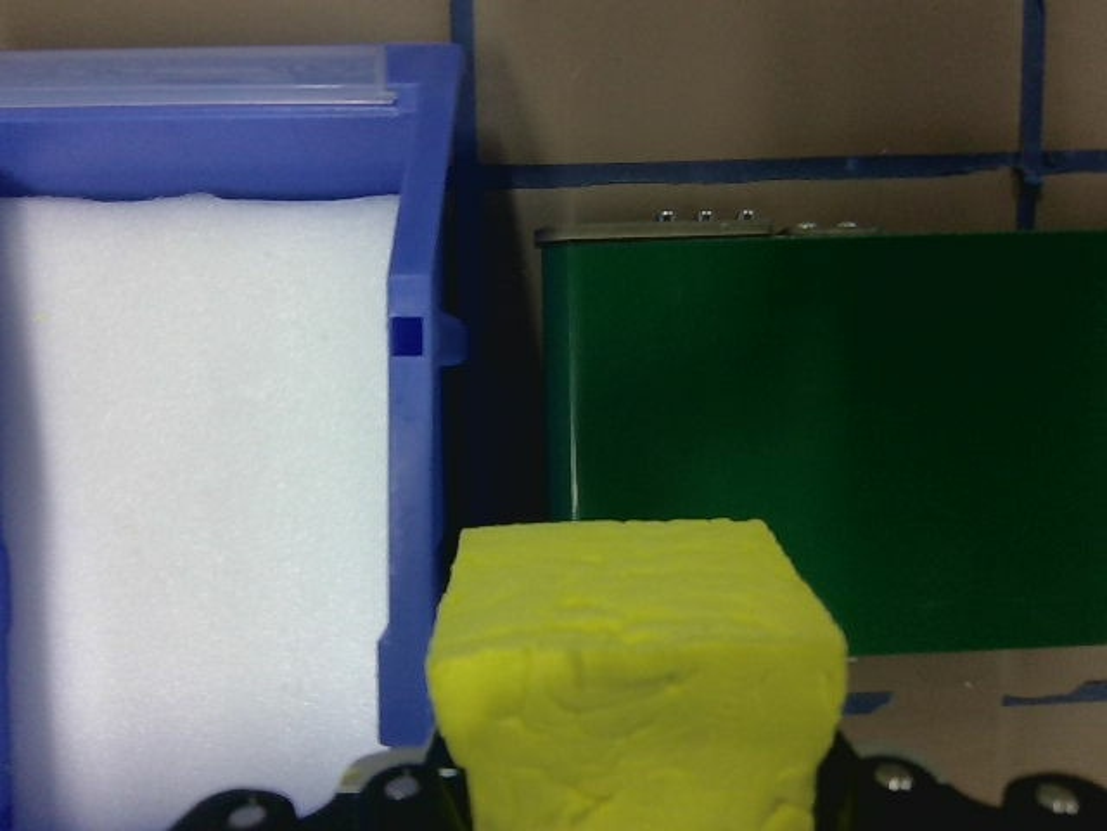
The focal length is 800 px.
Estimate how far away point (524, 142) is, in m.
0.341
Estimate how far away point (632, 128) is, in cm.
34.1
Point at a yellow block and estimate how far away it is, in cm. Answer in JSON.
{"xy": [640, 676], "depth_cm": 12.5}
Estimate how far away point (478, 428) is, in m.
0.349
